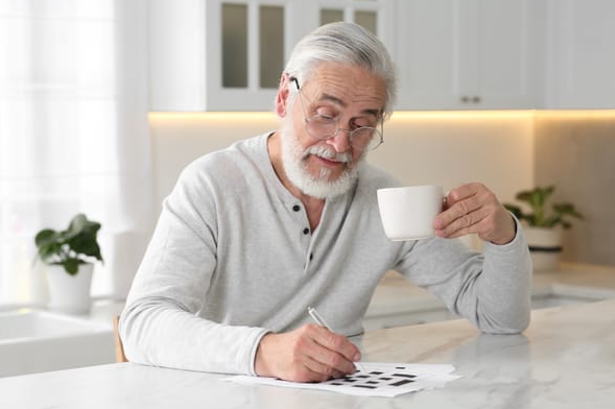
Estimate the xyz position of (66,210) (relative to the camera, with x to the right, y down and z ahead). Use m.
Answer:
(-0.77, 0.02, 3.46)

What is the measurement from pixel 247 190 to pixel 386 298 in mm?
1411

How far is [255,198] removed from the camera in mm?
2181

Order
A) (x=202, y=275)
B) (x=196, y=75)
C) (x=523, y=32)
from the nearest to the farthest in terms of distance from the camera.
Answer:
1. (x=202, y=275)
2. (x=196, y=75)
3. (x=523, y=32)

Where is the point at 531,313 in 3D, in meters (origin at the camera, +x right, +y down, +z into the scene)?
(0.49, 0.24, 2.34)

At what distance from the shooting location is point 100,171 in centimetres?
353

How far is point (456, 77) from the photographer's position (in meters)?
4.02

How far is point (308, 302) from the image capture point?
7.09 ft

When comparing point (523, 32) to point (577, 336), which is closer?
point (577, 336)

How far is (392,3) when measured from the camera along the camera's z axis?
3.82m

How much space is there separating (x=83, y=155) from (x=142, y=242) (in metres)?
0.35

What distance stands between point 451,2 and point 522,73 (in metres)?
0.45

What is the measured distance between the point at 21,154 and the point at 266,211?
145 cm

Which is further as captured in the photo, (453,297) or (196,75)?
(196,75)

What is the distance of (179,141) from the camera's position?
3.69 m

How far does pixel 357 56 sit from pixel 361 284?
49 centimetres

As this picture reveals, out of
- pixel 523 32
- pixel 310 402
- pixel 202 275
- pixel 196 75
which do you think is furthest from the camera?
pixel 523 32

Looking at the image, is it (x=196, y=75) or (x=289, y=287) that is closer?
(x=289, y=287)

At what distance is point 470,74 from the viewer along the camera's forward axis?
13.3 feet

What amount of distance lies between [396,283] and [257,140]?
1.74 metres

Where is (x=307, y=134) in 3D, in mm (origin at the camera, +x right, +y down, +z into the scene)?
(0, -135, 2068)

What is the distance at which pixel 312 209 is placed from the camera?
2.24m

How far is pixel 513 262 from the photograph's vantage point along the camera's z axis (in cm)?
210
